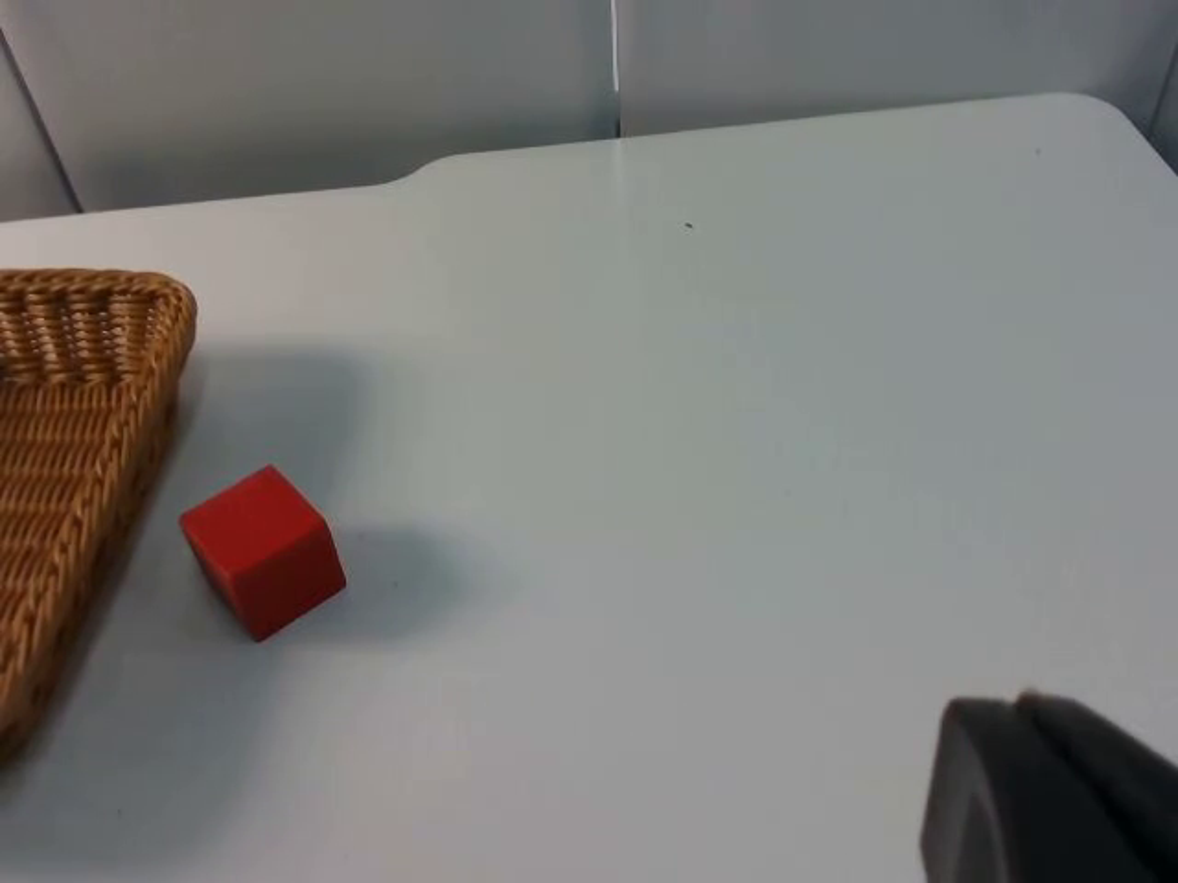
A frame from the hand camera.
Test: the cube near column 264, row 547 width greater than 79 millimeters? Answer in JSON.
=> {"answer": false}
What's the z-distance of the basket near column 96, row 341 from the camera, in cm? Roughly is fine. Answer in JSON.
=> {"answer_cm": 63}
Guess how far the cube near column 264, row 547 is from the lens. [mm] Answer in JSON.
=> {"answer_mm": 496}
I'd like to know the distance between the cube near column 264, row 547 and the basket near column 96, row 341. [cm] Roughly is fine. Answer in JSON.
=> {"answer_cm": 22}
